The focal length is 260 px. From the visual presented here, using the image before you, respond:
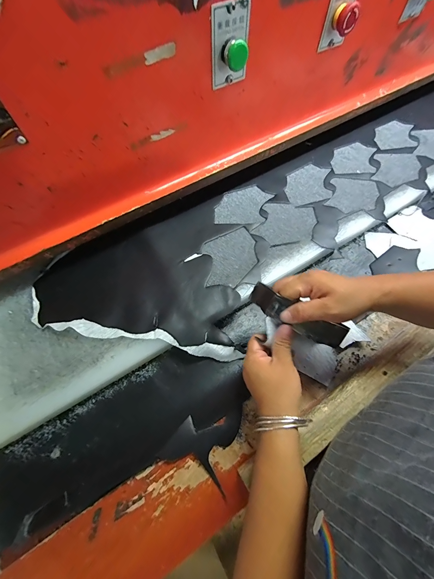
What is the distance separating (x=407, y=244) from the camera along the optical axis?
0.54 metres

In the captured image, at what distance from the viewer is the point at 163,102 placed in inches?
14.31

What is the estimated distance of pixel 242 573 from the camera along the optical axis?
23.3 centimetres

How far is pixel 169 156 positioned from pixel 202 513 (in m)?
0.53

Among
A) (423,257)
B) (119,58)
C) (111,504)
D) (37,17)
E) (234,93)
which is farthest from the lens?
(423,257)

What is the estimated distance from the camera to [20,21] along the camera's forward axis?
9.39 inches

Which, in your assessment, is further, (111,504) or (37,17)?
(111,504)

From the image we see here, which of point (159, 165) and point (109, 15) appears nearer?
point (109, 15)

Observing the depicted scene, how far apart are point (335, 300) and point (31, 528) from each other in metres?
0.46

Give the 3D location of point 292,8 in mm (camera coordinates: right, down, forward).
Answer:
(107, -399, 365)

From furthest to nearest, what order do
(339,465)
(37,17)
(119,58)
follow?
(119,58) → (37,17) → (339,465)

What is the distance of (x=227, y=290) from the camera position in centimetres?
45.8

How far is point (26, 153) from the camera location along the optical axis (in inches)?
12.51

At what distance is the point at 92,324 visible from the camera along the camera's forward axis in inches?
16.55

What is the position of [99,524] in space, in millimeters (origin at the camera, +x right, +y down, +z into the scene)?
(-150, 299, 327)

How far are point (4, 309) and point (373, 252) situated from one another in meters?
0.71

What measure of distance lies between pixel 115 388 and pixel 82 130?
0.38 meters

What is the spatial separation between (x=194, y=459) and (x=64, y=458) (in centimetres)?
18.7

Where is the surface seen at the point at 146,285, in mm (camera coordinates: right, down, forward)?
(-126, -7, 459)

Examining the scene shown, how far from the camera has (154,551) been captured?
0.31 m

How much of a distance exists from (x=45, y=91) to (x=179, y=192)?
0.769 feet

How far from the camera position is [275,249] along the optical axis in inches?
19.57

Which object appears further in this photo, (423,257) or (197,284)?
(423,257)
